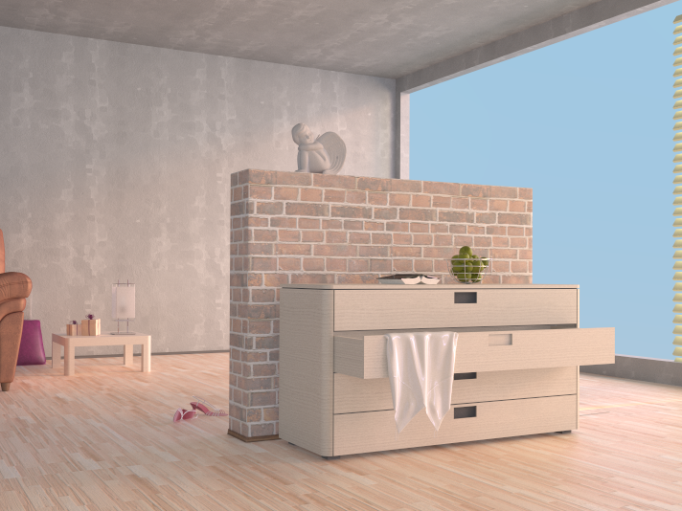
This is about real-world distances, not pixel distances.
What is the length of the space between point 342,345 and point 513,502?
80cm

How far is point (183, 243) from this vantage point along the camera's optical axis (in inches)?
273

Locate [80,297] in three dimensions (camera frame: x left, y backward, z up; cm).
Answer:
(199, -655, -32)

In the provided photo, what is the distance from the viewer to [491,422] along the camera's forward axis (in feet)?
10.7

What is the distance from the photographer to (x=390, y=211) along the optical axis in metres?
3.59

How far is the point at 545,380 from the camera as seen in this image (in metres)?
3.38

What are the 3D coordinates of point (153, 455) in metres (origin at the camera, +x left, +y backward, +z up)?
(0.67, -3.04, -0.71)

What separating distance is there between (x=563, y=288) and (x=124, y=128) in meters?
4.35

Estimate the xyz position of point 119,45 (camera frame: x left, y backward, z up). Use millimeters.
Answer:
(1738, -6723, 1649)

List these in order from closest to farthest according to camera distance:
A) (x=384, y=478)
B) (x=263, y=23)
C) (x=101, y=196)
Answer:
(x=384, y=478) → (x=263, y=23) → (x=101, y=196)

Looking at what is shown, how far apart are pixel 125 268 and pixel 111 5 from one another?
2.02 m

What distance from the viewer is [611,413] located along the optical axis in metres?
3.96

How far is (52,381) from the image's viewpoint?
512cm

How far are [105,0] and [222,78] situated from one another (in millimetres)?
1537

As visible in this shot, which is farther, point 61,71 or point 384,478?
point 61,71

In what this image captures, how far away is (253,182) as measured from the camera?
3301 millimetres

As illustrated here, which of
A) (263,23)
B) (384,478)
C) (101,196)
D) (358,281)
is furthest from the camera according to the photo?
(101,196)

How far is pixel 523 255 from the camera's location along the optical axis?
12.9ft

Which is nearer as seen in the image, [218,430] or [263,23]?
[218,430]

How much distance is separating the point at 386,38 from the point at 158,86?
6.12ft

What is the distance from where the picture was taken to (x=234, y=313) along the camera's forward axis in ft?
11.2

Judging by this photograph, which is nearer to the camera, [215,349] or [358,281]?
[358,281]

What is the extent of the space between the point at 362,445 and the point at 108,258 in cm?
418
